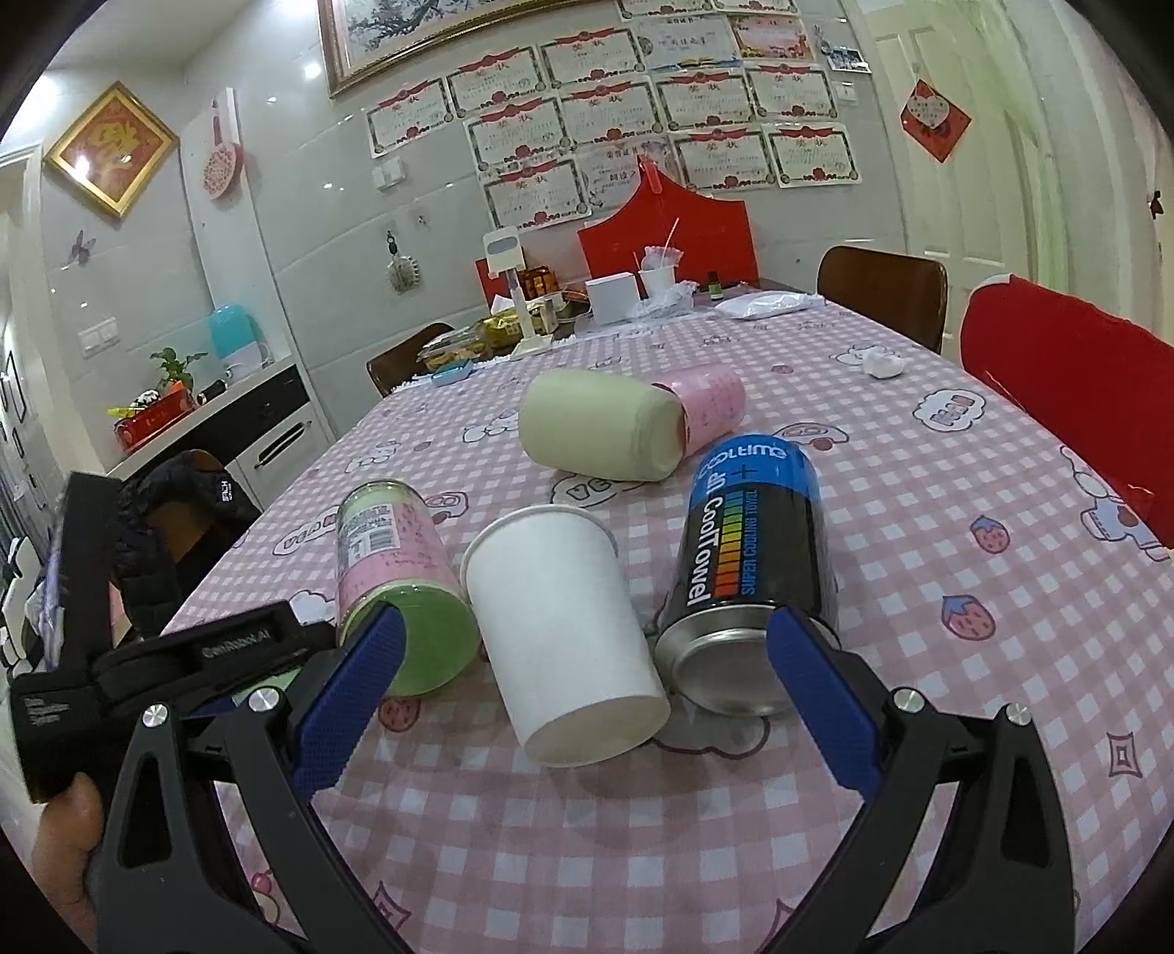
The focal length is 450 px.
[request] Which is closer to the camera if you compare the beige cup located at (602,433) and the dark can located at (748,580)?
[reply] The dark can
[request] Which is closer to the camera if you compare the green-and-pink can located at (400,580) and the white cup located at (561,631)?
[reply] The white cup
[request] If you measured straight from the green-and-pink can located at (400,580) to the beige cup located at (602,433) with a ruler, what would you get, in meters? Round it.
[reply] About 0.16 m
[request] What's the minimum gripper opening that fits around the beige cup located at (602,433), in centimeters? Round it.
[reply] About 7 cm
